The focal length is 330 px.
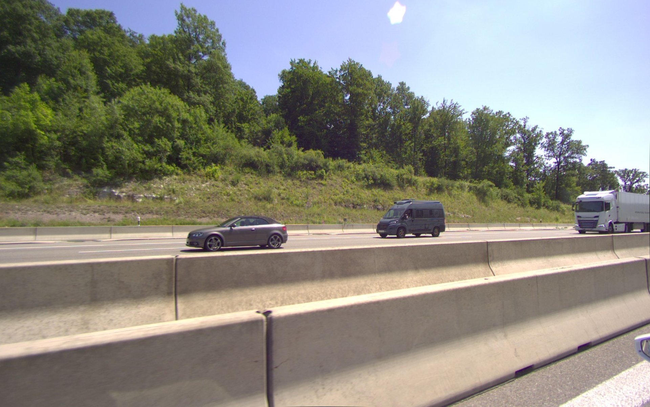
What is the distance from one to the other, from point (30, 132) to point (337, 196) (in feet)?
90.8

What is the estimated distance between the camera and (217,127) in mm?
36860

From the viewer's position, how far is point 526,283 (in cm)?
351

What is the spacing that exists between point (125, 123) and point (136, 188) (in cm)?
654

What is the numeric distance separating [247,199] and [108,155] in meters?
12.0

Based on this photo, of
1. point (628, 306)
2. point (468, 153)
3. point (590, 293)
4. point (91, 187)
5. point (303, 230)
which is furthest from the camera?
point (468, 153)

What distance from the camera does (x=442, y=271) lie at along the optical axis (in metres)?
6.28

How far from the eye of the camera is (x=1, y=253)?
11959mm

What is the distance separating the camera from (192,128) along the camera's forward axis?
33.9 metres

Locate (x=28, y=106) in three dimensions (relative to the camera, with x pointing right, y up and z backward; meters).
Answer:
(-23.44, 7.46, -26.12)

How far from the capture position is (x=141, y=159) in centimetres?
3091

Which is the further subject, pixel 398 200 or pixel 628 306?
pixel 398 200

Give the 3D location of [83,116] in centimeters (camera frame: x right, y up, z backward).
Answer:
(-2083, 734, -2842)

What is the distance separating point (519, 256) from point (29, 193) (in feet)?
99.6

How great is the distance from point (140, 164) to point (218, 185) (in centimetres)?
693

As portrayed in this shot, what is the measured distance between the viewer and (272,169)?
3869 cm

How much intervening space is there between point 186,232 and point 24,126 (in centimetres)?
1665

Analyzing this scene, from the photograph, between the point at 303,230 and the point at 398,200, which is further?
the point at 398,200

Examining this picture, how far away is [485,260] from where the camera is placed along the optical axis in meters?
7.02

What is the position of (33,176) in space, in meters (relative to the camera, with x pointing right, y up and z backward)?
(-21.11, 2.04, -23.96)

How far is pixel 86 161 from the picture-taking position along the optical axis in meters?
29.1

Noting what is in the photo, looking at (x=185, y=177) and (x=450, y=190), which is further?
(x=450, y=190)

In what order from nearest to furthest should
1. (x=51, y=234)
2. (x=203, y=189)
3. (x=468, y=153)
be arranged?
(x=51, y=234), (x=203, y=189), (x=468, y=153)
